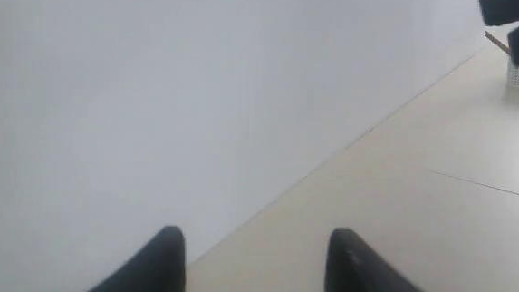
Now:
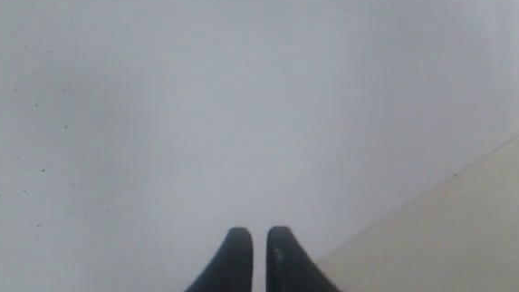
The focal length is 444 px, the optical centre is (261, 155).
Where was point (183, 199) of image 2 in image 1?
[69, 192]
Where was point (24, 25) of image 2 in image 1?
out of view
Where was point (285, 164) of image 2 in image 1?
[205, 135]
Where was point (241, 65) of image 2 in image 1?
[150, 6]
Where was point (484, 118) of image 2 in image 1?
[405, 72]
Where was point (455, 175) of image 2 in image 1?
[372, 132]
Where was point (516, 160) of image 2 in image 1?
[430, 116]
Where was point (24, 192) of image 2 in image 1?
out of view
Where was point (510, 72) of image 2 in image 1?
[433, 23]
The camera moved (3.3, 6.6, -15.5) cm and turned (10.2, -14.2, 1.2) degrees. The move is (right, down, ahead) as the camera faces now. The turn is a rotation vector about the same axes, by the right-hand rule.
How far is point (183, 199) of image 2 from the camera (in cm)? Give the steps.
Same point in image 1: (69, 192)
Lens distortion: small
Without the rotation = (69, 192) rotated by (-10.2, 14.2, -1.2) degrees = (187, 271)
Parallax in y = 271 - 199 = 72 px
Pixels from centre = 271 - 155 = 116 px
Depth = (focal length * move down - pixels from centre * move ahead) / parallax = (444 * 6.6 - 116 * (-15.5)) / 72 = (2930.4 - (-1798)) / 72 = 4728.4 / 72 = 65.7 cm
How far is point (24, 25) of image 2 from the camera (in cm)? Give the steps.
Same point in image 1: out of view, so can't triangulate
Estimated depth ≈ 50.5 cm
